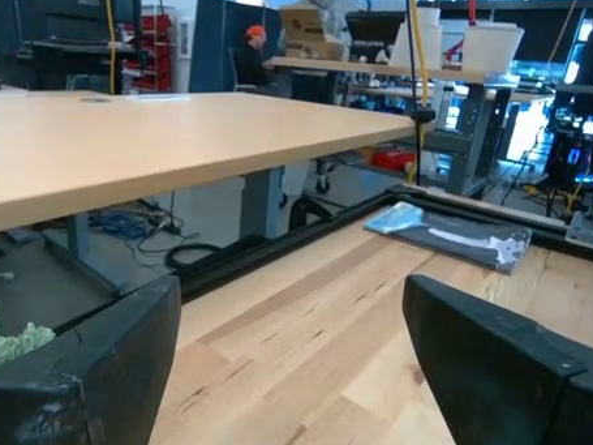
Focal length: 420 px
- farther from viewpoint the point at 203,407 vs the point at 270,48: the point at 270,48
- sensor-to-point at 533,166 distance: 346cm
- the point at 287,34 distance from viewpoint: 266cm
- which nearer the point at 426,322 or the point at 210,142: the point at 426,322
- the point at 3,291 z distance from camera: 171cm
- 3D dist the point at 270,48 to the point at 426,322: 300cm
